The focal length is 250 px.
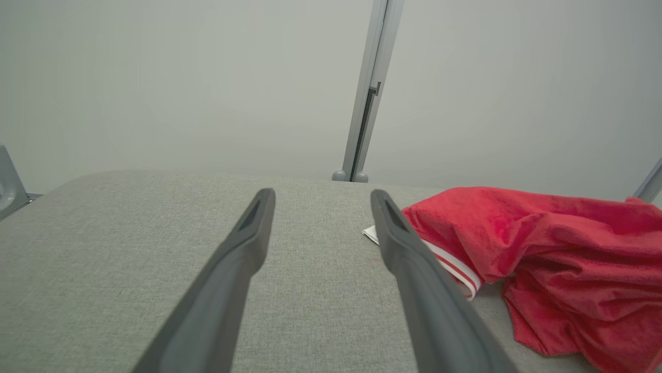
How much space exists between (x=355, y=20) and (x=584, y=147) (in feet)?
2.696

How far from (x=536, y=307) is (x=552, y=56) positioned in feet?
2.405

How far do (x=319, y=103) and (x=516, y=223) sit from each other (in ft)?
1.797

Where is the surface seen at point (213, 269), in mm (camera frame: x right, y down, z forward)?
(-31, 24, 68)

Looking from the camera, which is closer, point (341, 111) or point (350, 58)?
point (350, 58)

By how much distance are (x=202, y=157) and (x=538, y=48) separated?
948 millimetres

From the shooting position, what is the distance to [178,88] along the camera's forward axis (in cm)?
63.3

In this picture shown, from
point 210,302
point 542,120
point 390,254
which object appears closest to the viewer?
point 210,302

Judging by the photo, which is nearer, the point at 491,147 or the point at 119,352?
the point at 119,352

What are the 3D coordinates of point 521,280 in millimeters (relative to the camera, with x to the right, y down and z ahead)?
(179, 94, 231)

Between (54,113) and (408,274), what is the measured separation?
0.971 m

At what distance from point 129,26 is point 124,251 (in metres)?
0.586

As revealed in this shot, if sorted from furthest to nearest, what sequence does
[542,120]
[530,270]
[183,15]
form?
[542,120] > [183,15] > [530,270]

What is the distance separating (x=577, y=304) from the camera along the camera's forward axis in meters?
0.178

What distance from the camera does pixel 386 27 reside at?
1.957 feet

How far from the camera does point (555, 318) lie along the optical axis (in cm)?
20.2

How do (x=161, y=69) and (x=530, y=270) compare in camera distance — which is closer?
(x=530, y=270)

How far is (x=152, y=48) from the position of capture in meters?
0.586

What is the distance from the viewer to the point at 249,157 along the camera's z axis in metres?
0.732

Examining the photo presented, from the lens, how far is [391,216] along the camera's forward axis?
0.090m

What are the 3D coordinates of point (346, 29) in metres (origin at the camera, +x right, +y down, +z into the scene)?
(0.041, -0.354, 0.593)

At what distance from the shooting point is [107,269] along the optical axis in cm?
22.9

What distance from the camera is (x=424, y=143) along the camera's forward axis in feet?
2.446
